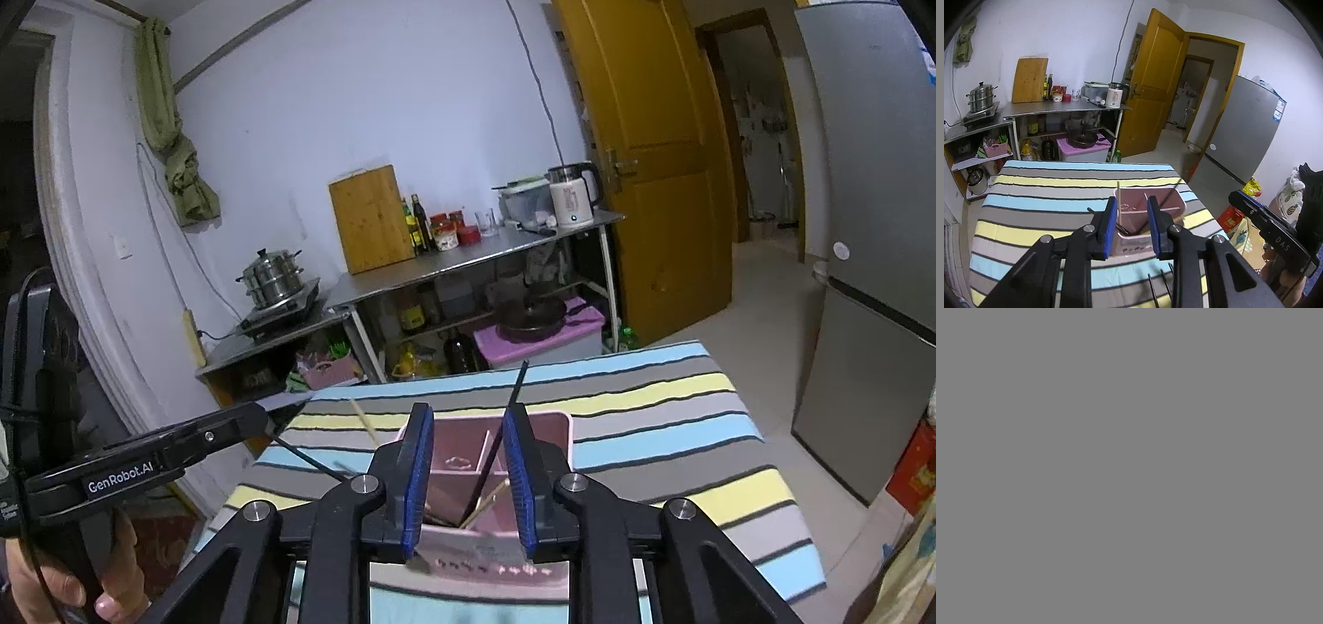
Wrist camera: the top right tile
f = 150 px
What distance is the pink utensil holder located at (x=1134, y=197) from the camera at, in mm? Just the number.
=> 306
Ranking the striped tablecloth located at (x=1044, y=189) and point (x=1154, y=154) by distance from the camera, which comes out farther?
=> point (x=1154, y=154)
Need depth of point (x=1055, y=251) from the camera. Answer in mm. Just the number.
=> 61
the depth at point (x=1060, y=234), in mm? Just the number.
=> 288
Give me the range from the camera to point (x=1057, y=146). Answer in mm. Just the number.
=> 1396
Report the point-to-point distance between the striped tablecloth located at (x=1044, y=189) and the pink utensil holder located at (x=1134, y=197). Answer in mm. Just the number.
=> 284
